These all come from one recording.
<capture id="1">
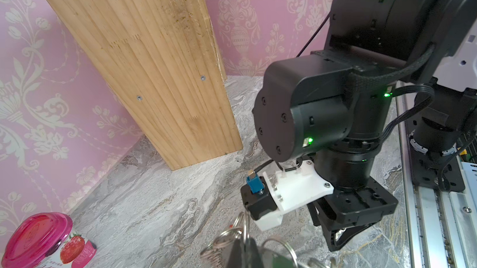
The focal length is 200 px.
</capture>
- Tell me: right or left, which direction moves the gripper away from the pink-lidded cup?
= right
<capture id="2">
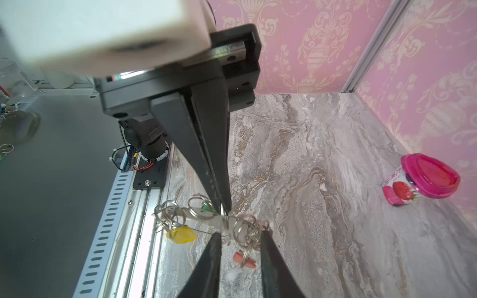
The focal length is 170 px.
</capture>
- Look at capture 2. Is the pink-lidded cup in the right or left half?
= right
